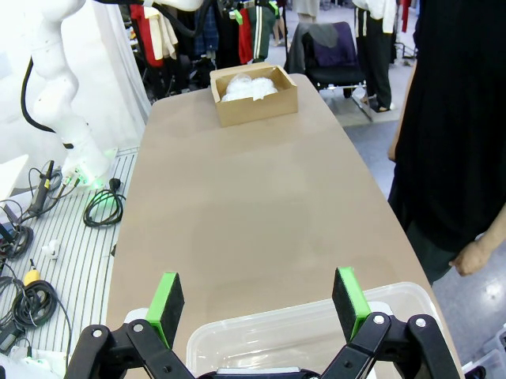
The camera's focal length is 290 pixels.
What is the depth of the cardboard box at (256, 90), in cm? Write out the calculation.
Physical size ≈ 23.7 cm
Edge pixels: (214, 99), (294, 83)
Apparent size = sqrt((294 - 214)^2 + (99 - 83)^2) = 82 px
Distance = focal length * physical size / apparent size = 290 * 23.7 / 82 = 83.8 cm
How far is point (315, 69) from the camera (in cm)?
226.8
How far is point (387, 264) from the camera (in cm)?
47.6
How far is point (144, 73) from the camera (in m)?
2.476
